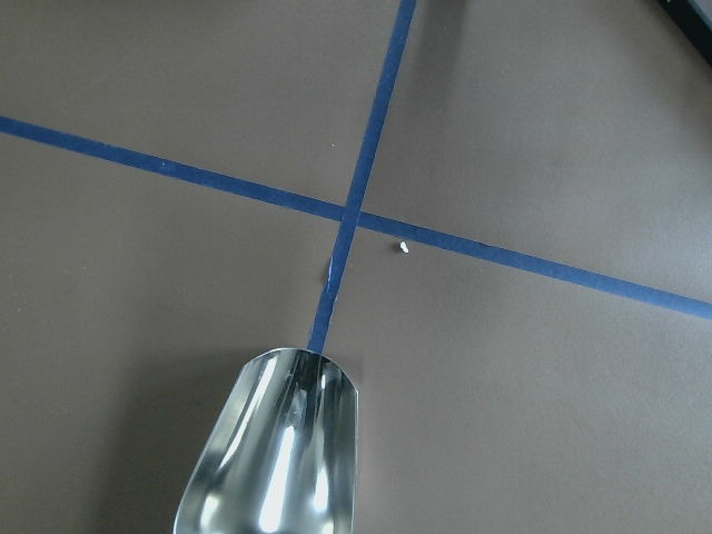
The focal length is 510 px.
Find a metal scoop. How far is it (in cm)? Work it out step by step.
Position in the image: (275, 470)
Edge pixels: (208, 441), (355, 441)
Apparent size = 355 - 208 = 147 px
Real size ≈ 8.7 cm
Depth = focal length * real size / apparent size = 510 * 8.7 / 147 = 30.2 cm
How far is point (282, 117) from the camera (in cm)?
32.9
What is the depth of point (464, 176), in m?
0.33
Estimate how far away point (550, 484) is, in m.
0.33
